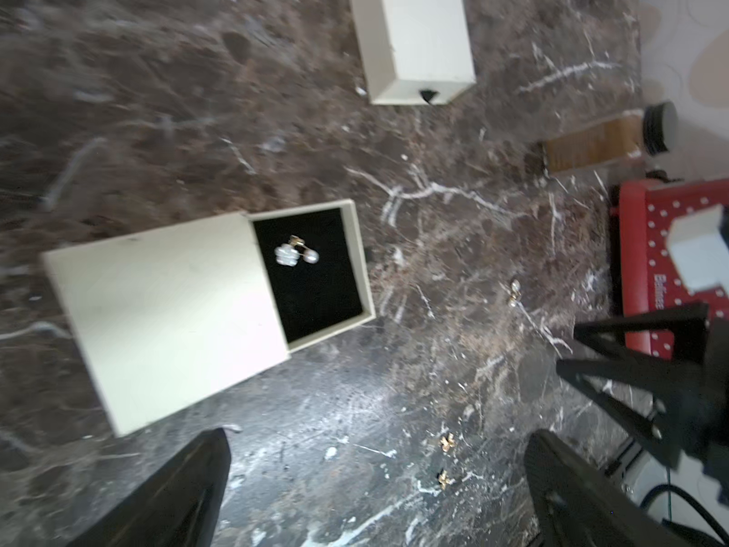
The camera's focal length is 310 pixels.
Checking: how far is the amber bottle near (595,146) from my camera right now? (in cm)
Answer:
The amber bottle near (595,146) sits about 30.1 centimeters away.
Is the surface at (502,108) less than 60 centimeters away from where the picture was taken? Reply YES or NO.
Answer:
YES
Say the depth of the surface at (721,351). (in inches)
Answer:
6.5 inches from the camera.
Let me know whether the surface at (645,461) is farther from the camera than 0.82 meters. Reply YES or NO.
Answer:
NO
